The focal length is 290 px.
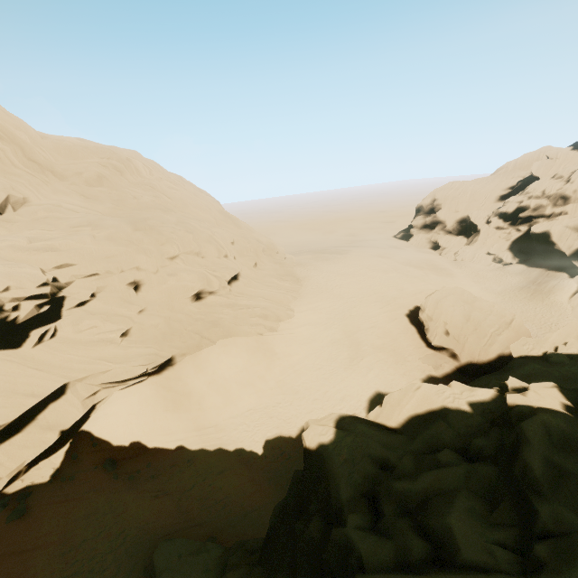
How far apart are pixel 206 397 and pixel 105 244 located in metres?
13.7

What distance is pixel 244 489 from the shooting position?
16.7 meters

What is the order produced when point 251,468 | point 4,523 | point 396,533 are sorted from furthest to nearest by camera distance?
point 251,468
point 4,523
point 396,533

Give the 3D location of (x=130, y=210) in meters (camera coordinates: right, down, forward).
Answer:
(-14.39, -7.09, 26.23)

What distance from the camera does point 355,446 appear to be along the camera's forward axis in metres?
8.30

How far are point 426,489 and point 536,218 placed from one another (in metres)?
65.5

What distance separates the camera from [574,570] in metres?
4.07

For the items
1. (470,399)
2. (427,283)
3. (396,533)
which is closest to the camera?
(396,533)

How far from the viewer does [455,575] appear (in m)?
4.67

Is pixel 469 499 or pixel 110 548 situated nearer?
pixel 469 499

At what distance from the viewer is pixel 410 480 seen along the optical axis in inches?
268

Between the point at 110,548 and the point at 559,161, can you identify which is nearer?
the point at 110,548

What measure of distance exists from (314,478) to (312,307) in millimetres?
26263

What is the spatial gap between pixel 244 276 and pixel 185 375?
43.7 ft

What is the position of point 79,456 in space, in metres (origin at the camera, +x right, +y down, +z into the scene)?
(-11.90, 9.49, 16.38)

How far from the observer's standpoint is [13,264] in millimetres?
16859

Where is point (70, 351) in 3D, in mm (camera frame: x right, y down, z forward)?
(-13608, 3916, 18031)

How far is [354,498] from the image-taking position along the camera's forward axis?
7.18 metres

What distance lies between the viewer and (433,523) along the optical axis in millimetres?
5664

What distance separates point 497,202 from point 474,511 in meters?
80.8

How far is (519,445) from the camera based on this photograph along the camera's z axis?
590 centimetres

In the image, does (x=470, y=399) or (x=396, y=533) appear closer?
(x=396, y=533)

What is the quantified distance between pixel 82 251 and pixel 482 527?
79.1 ft
